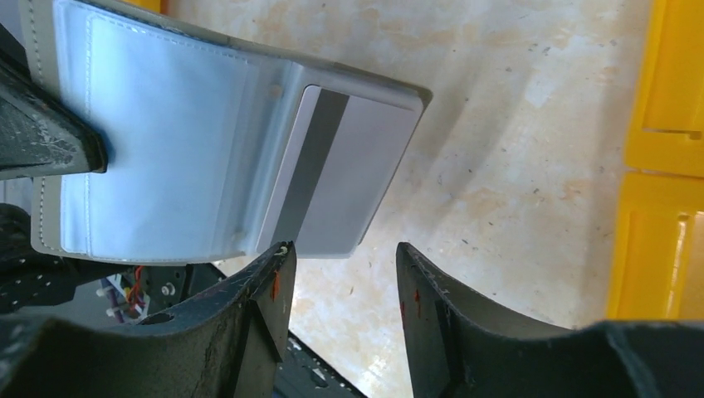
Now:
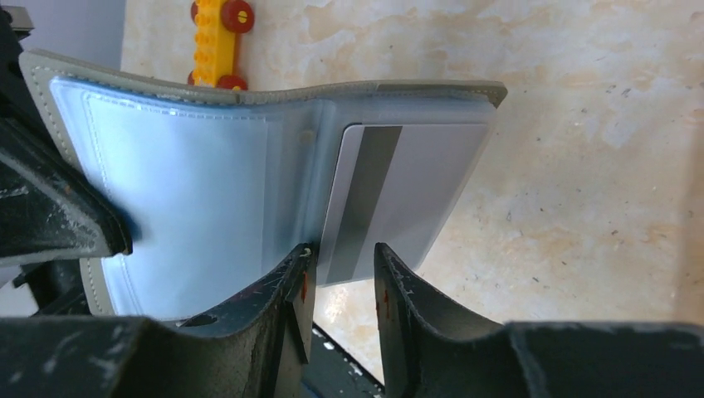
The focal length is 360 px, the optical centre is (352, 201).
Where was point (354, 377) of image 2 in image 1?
[293, 352]
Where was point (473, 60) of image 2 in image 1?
[404, 19]
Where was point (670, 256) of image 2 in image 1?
[584, 211]
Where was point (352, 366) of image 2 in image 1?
[291, 341]
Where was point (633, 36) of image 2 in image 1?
out of view
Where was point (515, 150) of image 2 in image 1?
[445, 111]
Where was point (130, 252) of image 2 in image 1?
moved
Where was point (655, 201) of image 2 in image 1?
[571, 158]
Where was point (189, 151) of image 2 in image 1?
moved
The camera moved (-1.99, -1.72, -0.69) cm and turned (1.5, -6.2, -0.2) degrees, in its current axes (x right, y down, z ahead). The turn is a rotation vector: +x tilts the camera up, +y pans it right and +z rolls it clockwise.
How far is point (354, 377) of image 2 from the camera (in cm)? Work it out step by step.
Same point in image 1: (293, 352)
Lens distortion: small
With the camera's turn undone = (293, 352) rotated by (-1.5, 6.2, 0.2) degrees = (331, 361)
Shift in x = 331 − 354 = -23 px
Pixels from centre = 331 − 352 = -21 px
Depth = (focal length × move right − pixels from centre × move ahead) ÷ shift = (360 × (-1.99) − (-21) × (-0.69)) ÷ (-23) = (-716.4 − 14.49) ÷ (-23) = -730.89 ÷ (-23) = 31.8 cm
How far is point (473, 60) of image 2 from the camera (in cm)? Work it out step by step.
Same point in image 1: (404, 19)
Lens distortion: small
With the camera's turn undone = (404, 19) rotated by (-1.5, 6.2, 0.2) degrees = (444, 27)
Shift in y = 27 − 60 = -33 px
Pixels from centre = 27 − 201 = -174 px
Depth = (focal length × move down − pixels from centre × move ahead) ÷ shift = (360 × (-1.72) − (-174) × (-0.69)) ÷ (-33) = (-619.2 − 120.06) ÷ (-33) = -739.26 ÷ (-33) = 22.4 cm
